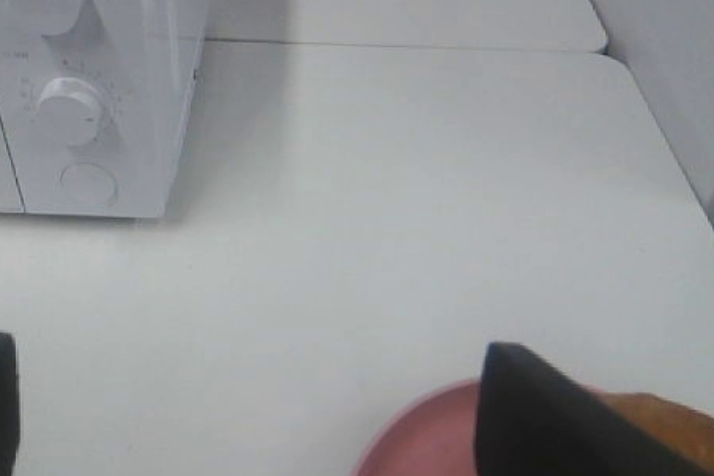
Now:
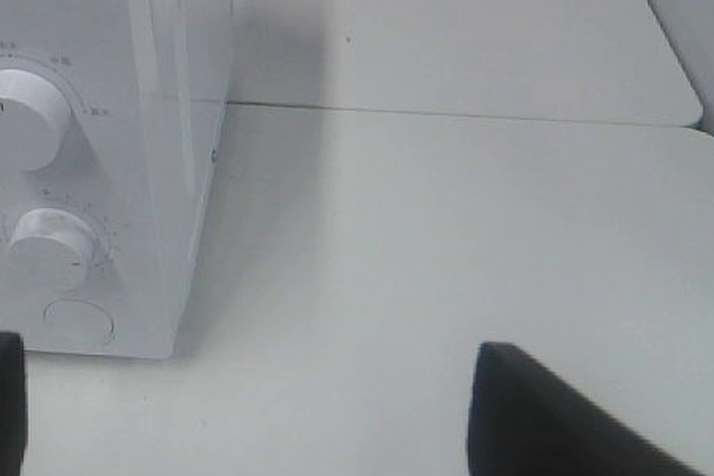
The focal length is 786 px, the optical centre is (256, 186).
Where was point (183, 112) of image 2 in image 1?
[170, 14]
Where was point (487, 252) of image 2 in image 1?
[422, 146]
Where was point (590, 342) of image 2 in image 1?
[502, 207]
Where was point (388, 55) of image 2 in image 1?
[344, 1]
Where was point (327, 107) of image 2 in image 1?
[290, 42]
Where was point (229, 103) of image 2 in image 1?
[207, 39]
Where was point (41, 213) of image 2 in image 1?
[62, 80]
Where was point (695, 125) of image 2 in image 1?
[601, 51]
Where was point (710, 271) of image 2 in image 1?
[602, 156]
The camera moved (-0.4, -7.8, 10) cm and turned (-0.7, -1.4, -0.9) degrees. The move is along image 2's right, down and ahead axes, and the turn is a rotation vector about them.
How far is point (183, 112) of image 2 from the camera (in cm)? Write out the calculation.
Match in image 1: (170, 14)
Lens distortion: small
Corrected for the turn = (170, 14) rotated by (0.7, 1.4, 0.9) degrees = (192, 3)
Shift in y = 3 - 112 = -109 px
Pixels from centre = 3 - 186 = -183 px
Depth = (focal length * move down - pixels from centre * move ahead) / shift = (786 * (-7.8) - (-183) * 10) / (-109) = (-6130.8 - (-1830)) / (-109) = -4300.8 / (-109) = 39.5 cm
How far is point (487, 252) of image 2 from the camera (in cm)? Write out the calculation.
Match in image 1: (422, 146)
Lens distortion: small
Corrected for the turn = (422, 146) rotated by (0.7, 1.4, 0.9) degrees = (443, 139)
Shift in y = 139 - 252 = -113 px
Pixels from centre = 139 - 186 = -47 px
Depth = (focal length * move down - pixels from centre * move ahead) / shift = (786 * (-7.8) - (-47) * 10) / (-113) = (-6130.8 - (-470)) / (-113) = -5660.8 / (-113) = 50.1 cm
